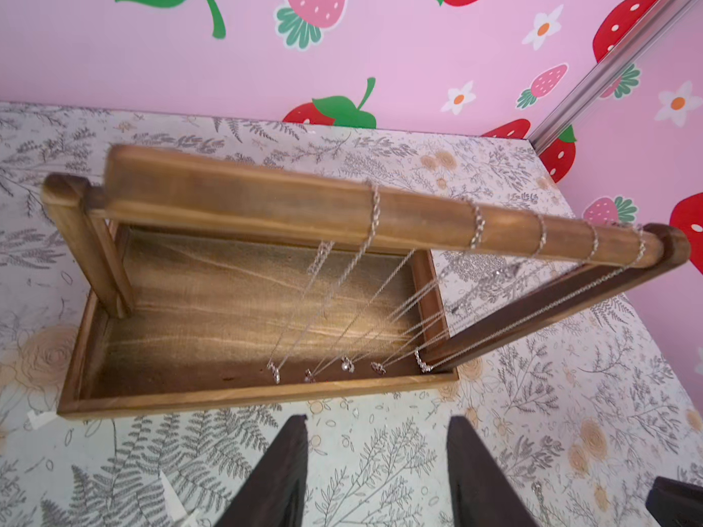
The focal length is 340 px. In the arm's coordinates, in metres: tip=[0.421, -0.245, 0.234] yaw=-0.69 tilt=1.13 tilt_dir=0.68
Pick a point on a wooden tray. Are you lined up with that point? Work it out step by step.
Wooden tray: at (182, 356)
Going straight down, the gripper lands at: (271, 471)
Gap right in the picture ≈ -0.083 m
Gap up in the picture ≈ 0.070 m
Picture right, in the arm's axes = (cos(yaw), sin(yaw)) = (cos(-0.69), sin(-0.69)) = (0.771, -0.637)
Picture up, in the arm's axes = (-sin(yaw), cos(yaw)) = (0.637, 0.771)
Move = gap right · picture right + gap up · picture up = -0.083 · (0.771, -0.637) + 0.070 · (0.637, 0.771) = (-0.019, 0.107) m
New position = tip + move = (0.421, -0.245) + (-0.019, 0.107) = (0.402, -0.138) m
Distance to move = √((-0.019)² + 0.107²) = 0.109 m
Lined up (within 0.02 m)? 0.109 ≥ 0.02, so no
